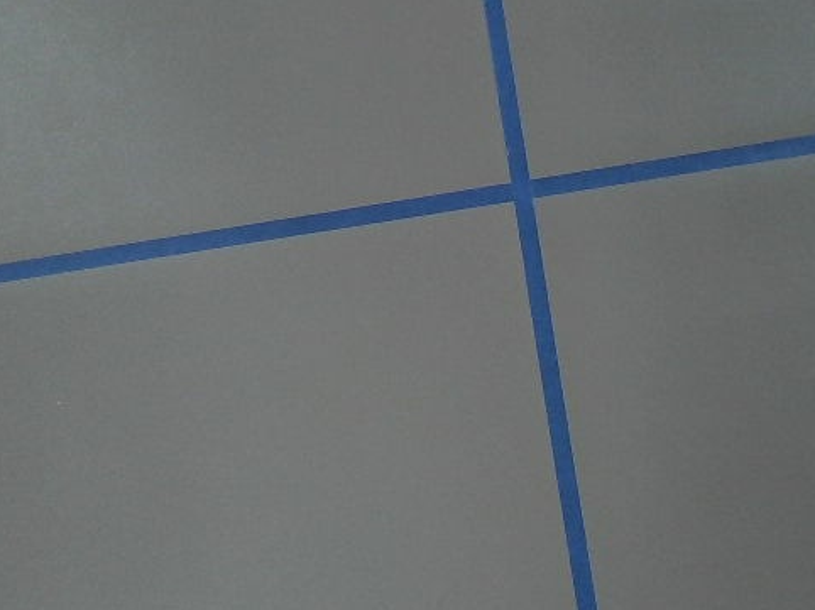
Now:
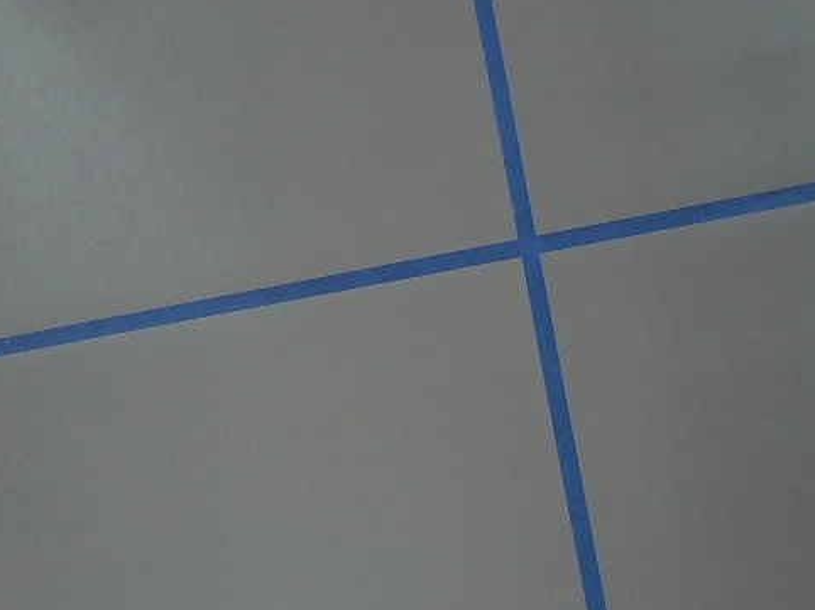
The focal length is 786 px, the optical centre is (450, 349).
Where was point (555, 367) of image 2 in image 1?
[545, 316]
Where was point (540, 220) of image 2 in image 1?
[534, 164]
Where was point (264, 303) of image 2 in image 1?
[243, 241]
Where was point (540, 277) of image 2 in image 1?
[532, 222]
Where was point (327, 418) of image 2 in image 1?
[306, 363]
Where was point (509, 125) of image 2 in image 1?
[505, 64]
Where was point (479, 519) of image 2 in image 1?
[462, 471]
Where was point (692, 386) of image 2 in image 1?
[684, 339]
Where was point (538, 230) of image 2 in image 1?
[532, 174]
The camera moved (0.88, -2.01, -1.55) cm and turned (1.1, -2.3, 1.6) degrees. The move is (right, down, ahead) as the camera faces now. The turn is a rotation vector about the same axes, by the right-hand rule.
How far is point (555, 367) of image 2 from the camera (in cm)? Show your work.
Match in image 1: (545, 316)
Lens distortion: small
With the camera's turn undone = (545, 316) rotated by (-1.1, 2.3, -1.6) degrees = (576, 328)
Disparity in y = 328 - 367 = -39 px
Pixels from centre = 328 - 349 = -21 px
Depth = (focal length · move down - pixels from centre · move ahead) / disparity = (786 · (-2.01) - (-21) · (-1.55)) / (-39) = (-1579.86 - 32.55) / (-39) = -1612.41 / (-39) = 41.3 cm
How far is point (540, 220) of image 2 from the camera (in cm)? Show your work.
Match in image 1: (534, 164)
Lens distortion: small
With the camera's turn undone = (534, 164) rotated by (-1.1, 2.3, -1.6) degrees = (561, 176)
Disparity in y = 176 - 220 = -44 px
Pixels from centre = 176 - 349 = -173 px
Depth = (focal length · move down - pixels from centre · move ahead) / disparity = (786 · (-2.01) - (-173) · (-1.55)) / (-44) = (-1579.86 - 268.15) / (-44) = -1848.01 / (-44) = 42.0 cm
